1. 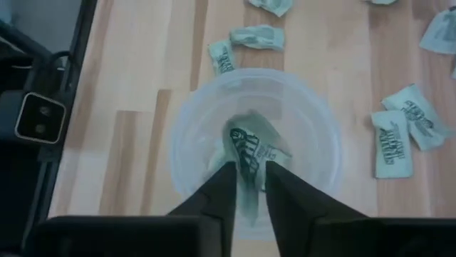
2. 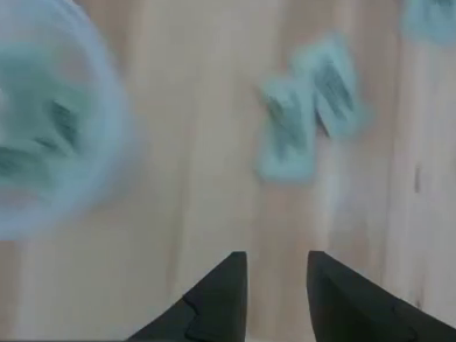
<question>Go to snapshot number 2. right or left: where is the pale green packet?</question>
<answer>right</answer>
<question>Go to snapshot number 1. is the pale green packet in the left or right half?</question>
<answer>right</answer>
